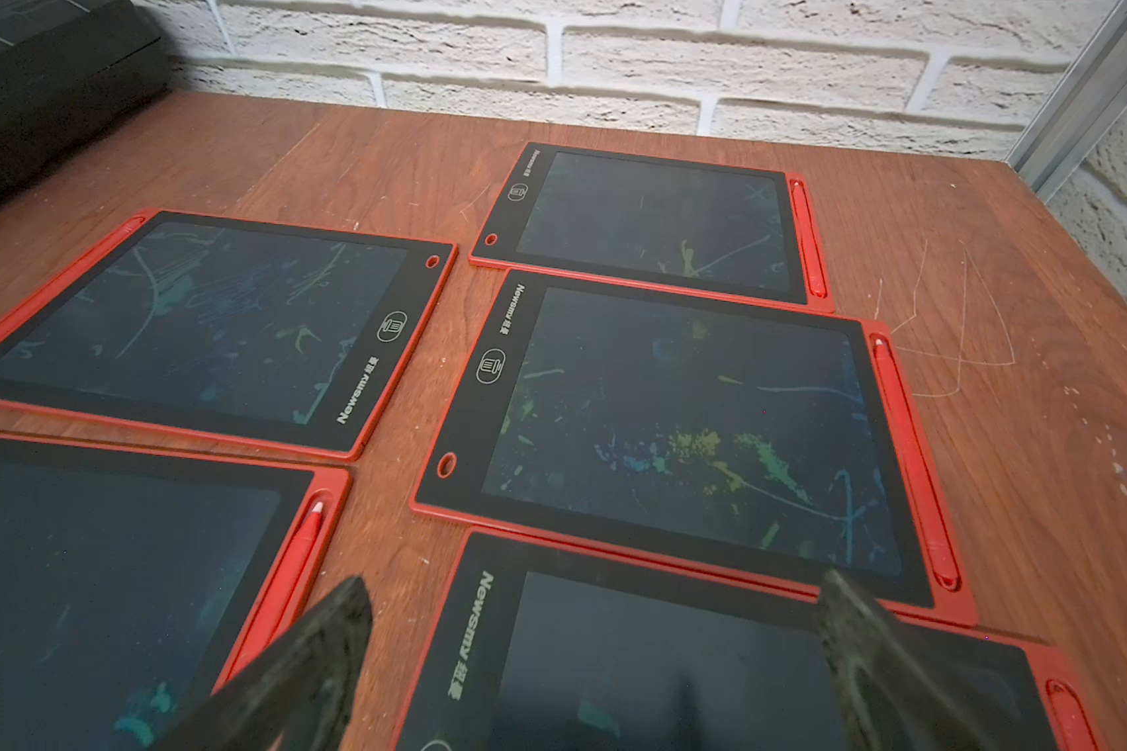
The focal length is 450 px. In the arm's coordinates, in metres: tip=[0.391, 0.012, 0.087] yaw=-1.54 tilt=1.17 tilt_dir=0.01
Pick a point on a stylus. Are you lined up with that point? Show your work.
Stylus: at (893, 394)
Spot straight below the gripper: (596, 659)
Offset right in the picture ≈ 0.148 m
Offset up in the picture ≈ 0.107 m
Picture right, in the arm's axes = (cos(yaw), sin(yaw)) = (cos(-1.54), sin(-1.54)) = (0.031, -1.000)
Picture up, in the arm's axes = (-sin(yaw), cos(yaw)) = (1.000, 0.031)
Move = offset right * picture right + offset up * picture up = 0.148 * (0.031, -1.000) + 0.107 * (1.000, 0.031) = (0.112, -0.145) m
Target = tip + move = (0.391, 0.012) + (0.112, -0.145) = (0.503, -0.133) m
Distance to move = sqrt(0.112^2 + (-0.145)^2) = 0.183 m
Lined up (within 0.02 m)? 0.183 >= 0.02, so no
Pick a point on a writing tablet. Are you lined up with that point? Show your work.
Writing tablet: at (686, 225)
Spot straight below the gripper: (596, 659)
Offset right in the picture ≈ 0.056 m
Offset up in the picture ≈ 0.226 m
Picture right, in the arm's axes = (cos(yaw), sin(yaw)) = (cos(-1.54), sin(-1.54)) = (0.031, -1.000)
Picture up, in the arm's axes = (-sin(yaw), cos(yaw)) = (1.000, 0.031)
Move = offset right * picture right + offset up * picture up = 0.056 * (0.031, -1.000) + 0.226 * (1.000, 0.031) = (0.228, -0.049) m
Target = tip + move = (0.391, 0.012) + (0.228, -0.049) = (0.619, -0.037) m
Distance to move = sqrt(0.228^2 + (-0.049)^2) = 0.233 m
Lined up (within 0.02 m)? 0.233 >= 0.02, so no
